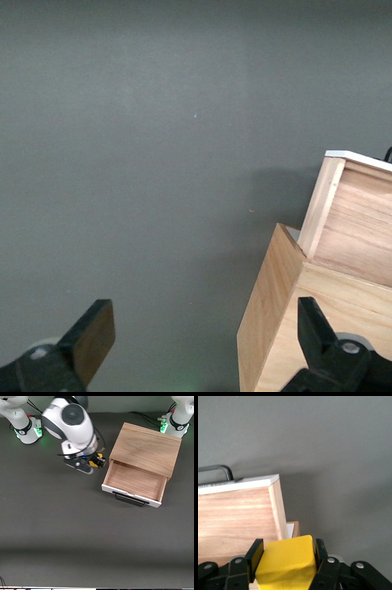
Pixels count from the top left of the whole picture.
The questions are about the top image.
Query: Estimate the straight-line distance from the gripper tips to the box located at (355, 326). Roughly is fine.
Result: 34 cm, roughly.
